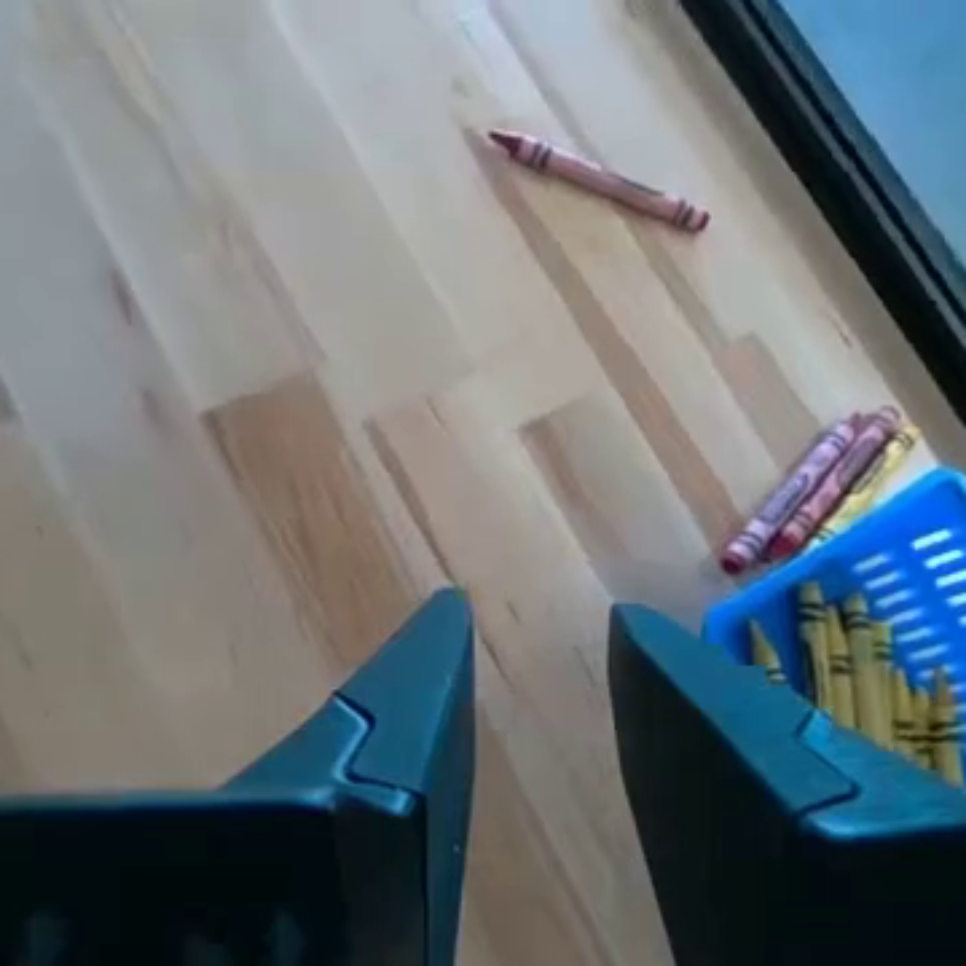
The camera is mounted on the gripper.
forward TCP travel left to the red crayon at (x=878, y=425) - 23 centimetres
required lateral move for the blue basket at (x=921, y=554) - right
gap fingertips the pink-red crayon at (x=741, y=554) - 20 centimetres
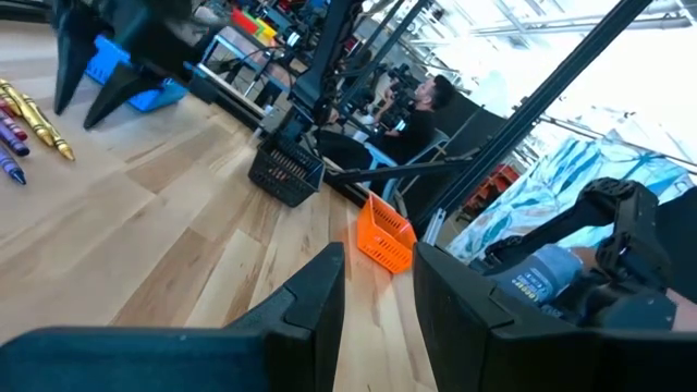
forward TCP travel left to the yellow crayon at (x=63, y=148) - 22 centimetres
required lateral move for the yellow crayon at (x=63, y=148) - left
gap fingertips the red crayon at (x=5, y=119) - 38 centimetres
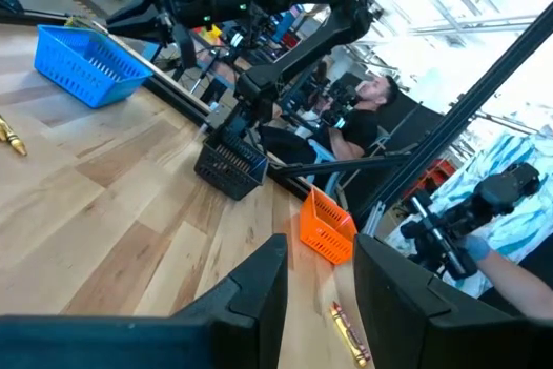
forward TCP travel left to the black basket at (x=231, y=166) - 41 centimetres
required lateral move for the yellow crayon at (x=12, y=137) - left
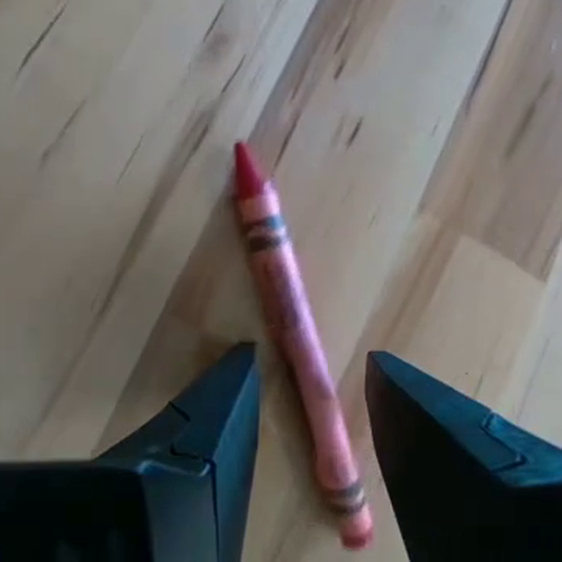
required lateral move for the red crayon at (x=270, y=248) - left
